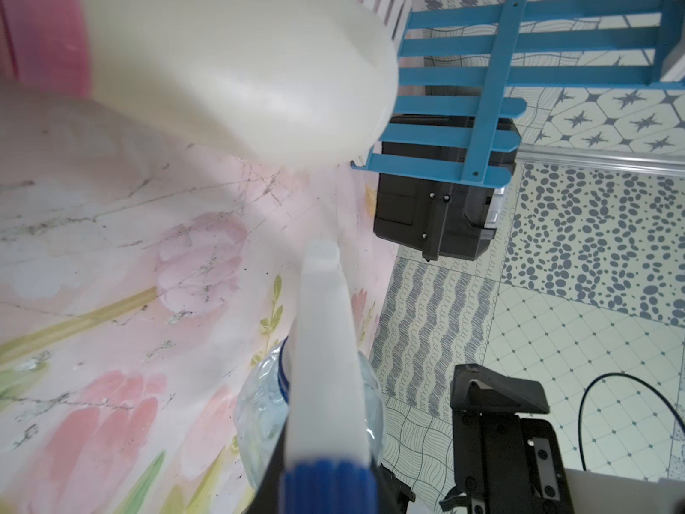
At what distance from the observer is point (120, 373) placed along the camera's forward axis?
0.140 m

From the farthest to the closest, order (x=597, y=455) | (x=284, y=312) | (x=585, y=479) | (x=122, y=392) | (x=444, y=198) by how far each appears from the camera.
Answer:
(x=597, y=455) > (x=444, y=198) > (x=284, y=312) > (x=585, y=479) > (x=122, y=392)

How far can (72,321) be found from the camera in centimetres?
11.5

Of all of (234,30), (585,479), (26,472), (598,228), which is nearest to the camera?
(234,30)

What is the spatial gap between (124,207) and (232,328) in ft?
0.385

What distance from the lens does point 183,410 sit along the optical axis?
187mm

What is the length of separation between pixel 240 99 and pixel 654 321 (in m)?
0.924

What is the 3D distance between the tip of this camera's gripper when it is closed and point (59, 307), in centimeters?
11.3

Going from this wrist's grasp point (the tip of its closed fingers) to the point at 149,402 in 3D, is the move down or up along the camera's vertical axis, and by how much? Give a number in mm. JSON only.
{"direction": "down", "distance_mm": 31}

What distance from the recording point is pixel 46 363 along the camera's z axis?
0.359 ft

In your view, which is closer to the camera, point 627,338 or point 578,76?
point 578,76

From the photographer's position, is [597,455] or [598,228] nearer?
[597,455]

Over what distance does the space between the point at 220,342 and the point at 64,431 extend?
0.305 ft

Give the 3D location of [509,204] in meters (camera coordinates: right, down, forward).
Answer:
(0.446, -0.133, 0.814)

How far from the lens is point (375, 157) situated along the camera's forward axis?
0.352 metres

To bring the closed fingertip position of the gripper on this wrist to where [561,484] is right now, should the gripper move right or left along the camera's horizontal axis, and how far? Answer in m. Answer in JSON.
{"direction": "right", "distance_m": 0.153}

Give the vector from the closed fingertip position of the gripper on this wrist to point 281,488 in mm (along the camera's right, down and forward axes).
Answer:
(-4, -7, -41)

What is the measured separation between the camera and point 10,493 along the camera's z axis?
10.8 cm

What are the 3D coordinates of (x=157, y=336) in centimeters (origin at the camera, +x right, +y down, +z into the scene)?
(-10.4, 4.2, 15.5)

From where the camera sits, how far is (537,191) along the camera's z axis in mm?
801

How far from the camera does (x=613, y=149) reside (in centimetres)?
73.6

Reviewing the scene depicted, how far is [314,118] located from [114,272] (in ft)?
0.370

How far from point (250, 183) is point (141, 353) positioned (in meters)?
0.117

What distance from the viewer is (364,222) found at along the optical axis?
0.458 m

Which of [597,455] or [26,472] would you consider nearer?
[26,472]

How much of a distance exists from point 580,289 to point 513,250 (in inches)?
6.20

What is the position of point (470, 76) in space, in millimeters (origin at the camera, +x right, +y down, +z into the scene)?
(143, -192, 333)
